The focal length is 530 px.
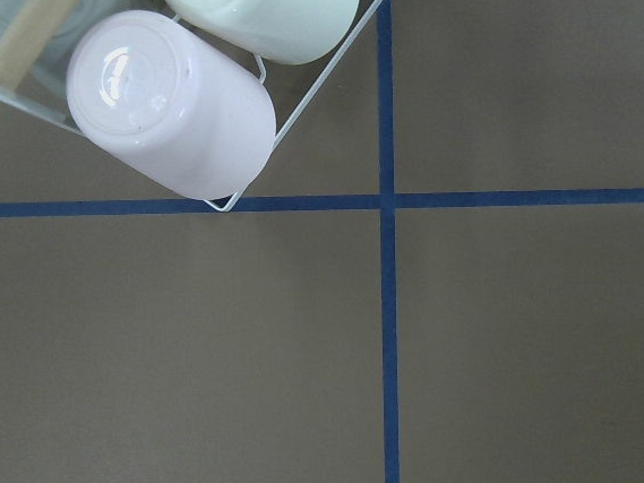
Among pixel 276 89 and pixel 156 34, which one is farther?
pixel 276 89

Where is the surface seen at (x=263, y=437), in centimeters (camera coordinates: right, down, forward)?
(-4.1, 13.6, 36.5)

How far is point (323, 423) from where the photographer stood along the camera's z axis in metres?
0.363

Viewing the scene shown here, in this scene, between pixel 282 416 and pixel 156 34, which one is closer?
pixel 156 34

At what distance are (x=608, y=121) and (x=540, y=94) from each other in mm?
49

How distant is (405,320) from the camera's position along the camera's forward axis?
360 mm

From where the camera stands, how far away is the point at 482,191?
35.7 centimetres

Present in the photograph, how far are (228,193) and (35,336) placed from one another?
0.677 feet

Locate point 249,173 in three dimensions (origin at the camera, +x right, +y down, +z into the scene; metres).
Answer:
(-0.037, -0.034, 0.266)

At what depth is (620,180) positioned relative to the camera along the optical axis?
35.3cm

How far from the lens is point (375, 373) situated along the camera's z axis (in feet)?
1.186

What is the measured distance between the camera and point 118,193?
0.369 metres

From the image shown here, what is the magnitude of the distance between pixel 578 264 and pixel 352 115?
18.3 cm

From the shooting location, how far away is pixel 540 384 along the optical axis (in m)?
0.356

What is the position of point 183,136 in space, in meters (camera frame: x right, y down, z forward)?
(-0.055, -0.042, 0.210)

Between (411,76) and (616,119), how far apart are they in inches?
5.50

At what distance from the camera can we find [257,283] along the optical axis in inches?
14.36

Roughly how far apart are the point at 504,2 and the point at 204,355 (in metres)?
0.316

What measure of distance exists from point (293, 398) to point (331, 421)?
0.030 metres

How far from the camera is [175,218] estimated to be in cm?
36.7
